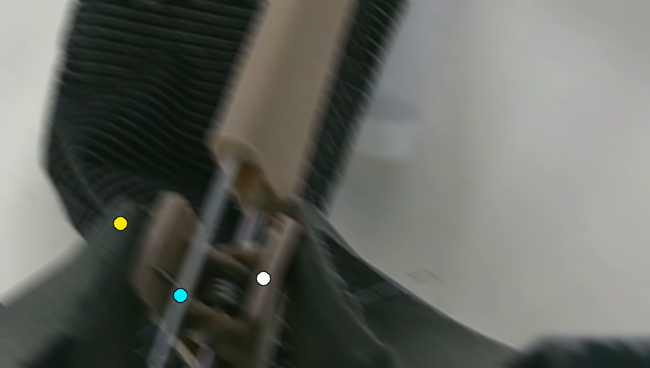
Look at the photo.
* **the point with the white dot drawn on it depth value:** 0.132 m
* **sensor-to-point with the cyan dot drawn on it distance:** 0.126 m
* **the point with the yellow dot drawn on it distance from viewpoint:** 0.123 m
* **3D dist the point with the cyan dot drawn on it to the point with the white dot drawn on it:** 0.016 m
